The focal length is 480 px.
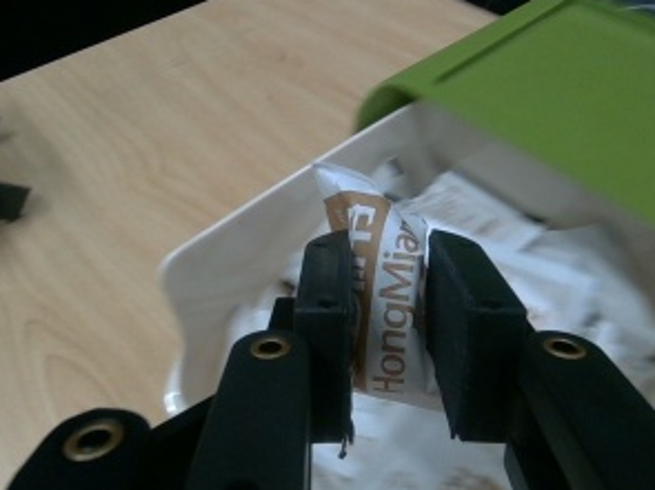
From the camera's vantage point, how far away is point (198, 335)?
18.4 cm

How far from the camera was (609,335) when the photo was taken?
0.160 m

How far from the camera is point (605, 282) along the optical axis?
169mm

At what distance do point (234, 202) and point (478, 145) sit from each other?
0.580 feet

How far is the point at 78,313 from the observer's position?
26.9 cm

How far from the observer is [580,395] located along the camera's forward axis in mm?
61

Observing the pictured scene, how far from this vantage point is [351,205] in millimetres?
110

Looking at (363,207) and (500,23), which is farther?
(500,23)

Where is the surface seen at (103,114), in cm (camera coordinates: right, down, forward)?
(-17.6, -10.3, 38.5)

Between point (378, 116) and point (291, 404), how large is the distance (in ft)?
0.493

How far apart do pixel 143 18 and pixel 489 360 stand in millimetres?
682

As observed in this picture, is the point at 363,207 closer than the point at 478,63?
Yes

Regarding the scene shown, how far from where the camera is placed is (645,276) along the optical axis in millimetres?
163

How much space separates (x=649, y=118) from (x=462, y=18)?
349mm

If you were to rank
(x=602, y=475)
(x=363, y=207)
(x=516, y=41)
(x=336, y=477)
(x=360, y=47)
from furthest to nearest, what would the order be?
(x=360, y=47), (x=516, y=41), (x=336, y=477), (x=363, y=207), (x=602, y=475)

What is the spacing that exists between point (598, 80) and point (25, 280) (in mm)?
312

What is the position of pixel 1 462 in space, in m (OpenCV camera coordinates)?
(-0.149, 0.099, 0.220)

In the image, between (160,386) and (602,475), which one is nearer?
(602,475)

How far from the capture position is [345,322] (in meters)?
0.076

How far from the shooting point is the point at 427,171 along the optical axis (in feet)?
0.712

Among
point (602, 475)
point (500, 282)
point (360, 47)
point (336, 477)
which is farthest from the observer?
point (360, 47)

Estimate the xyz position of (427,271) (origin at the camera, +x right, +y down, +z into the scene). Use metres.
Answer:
(0.021, 0.006, 0.101)
